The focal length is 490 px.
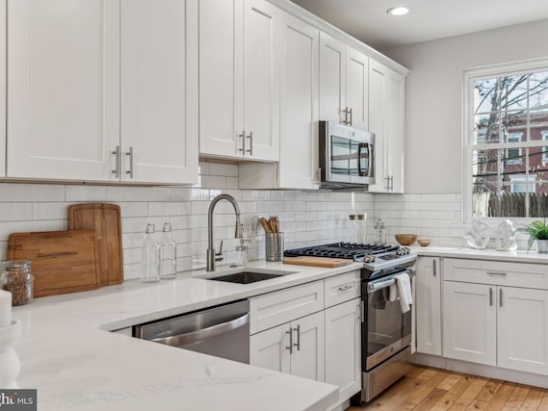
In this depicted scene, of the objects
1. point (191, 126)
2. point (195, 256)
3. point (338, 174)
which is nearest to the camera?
point (191, 126)

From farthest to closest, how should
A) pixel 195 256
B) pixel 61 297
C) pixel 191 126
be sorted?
pixel 195 256
pixel 191 126
pixel 61 297

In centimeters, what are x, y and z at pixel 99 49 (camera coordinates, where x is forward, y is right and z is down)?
(192, -69, -61)

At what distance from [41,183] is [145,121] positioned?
1.65 ft

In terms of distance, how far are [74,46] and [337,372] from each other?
2164 millimetres

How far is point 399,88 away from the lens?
174 inches

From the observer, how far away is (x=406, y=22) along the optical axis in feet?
13.0

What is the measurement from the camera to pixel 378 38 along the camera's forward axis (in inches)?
172

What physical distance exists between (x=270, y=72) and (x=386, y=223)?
7.64 ft

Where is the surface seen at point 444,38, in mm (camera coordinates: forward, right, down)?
(4330, 1522, -1496)

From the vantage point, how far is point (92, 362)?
3.59 feet

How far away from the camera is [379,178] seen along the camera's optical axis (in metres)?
4.11

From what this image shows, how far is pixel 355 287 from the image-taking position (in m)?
3.03

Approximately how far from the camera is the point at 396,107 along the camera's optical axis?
4.36 metres

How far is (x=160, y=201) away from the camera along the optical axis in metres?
2.59

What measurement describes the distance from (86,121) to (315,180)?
171 centimetres

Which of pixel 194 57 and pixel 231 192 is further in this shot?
pixel 231 192

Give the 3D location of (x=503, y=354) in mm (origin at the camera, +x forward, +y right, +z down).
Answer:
(3495, 1654, 1077)

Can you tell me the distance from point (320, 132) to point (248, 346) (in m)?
1.63

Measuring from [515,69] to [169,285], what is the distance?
347cm

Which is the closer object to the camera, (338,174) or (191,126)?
(191,126)

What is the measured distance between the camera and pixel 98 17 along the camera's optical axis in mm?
1913

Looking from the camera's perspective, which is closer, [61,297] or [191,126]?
[61,297]
